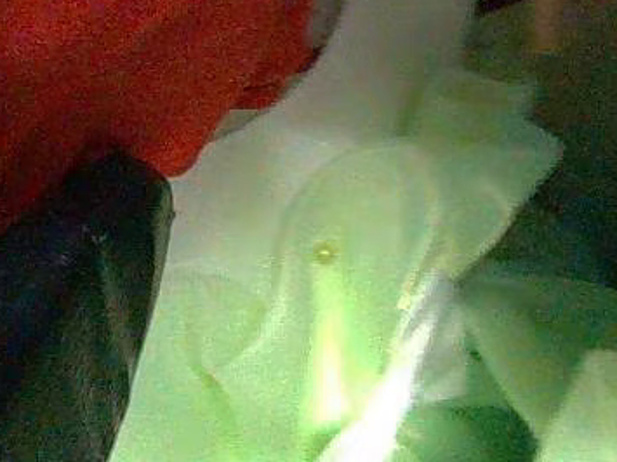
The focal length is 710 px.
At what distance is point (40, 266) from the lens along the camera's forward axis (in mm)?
70

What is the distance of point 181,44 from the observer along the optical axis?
93 millimetres

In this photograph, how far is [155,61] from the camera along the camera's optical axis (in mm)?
90

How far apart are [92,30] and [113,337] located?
34mm

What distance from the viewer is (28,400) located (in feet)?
0.209

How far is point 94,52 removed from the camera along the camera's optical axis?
0.257 feet

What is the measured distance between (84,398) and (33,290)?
1.4cm

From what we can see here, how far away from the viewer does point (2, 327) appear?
65mm

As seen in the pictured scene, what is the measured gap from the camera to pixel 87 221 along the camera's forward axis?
0.248ft

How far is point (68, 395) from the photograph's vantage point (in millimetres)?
71

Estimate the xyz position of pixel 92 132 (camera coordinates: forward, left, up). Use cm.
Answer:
(9.0, 2.7, 1.3)

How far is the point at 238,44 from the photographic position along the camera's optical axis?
106mm

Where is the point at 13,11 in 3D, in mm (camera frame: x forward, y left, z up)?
(68, 29, 21)

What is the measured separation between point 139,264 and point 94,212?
0.011 meters

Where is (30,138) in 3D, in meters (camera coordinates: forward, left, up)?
(0.078, 0.030, 0.010)
